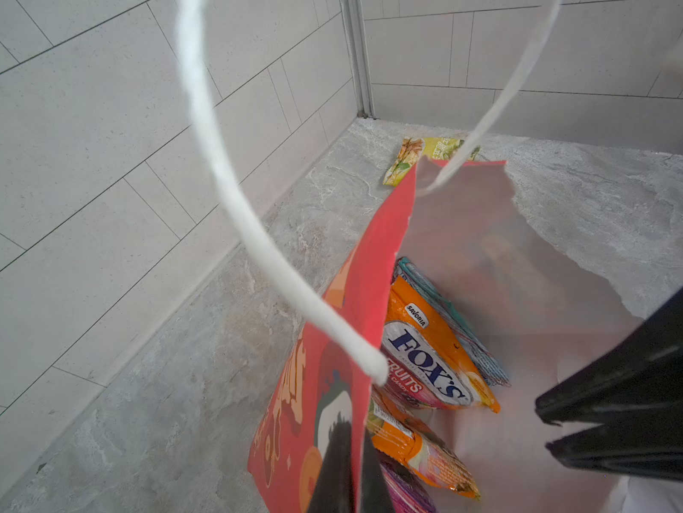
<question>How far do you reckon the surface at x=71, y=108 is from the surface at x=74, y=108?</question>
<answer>Roughly 0.3 cm.</answer>
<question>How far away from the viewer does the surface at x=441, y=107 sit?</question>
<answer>Roughly 73.0 cm.</answer>
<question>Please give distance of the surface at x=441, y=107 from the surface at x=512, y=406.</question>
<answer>Roughly 66.2 cm.</answer>
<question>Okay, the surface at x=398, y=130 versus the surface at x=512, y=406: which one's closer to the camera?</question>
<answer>The surface at x=512, y=406.</answer>
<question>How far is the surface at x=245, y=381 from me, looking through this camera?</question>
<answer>Roughly 38.9 cm.</answer>
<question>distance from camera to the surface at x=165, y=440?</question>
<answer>Roughly 36.4 cm.</answer>
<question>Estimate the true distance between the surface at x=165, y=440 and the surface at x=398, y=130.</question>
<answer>Roughly 69.2 cm.</answer>
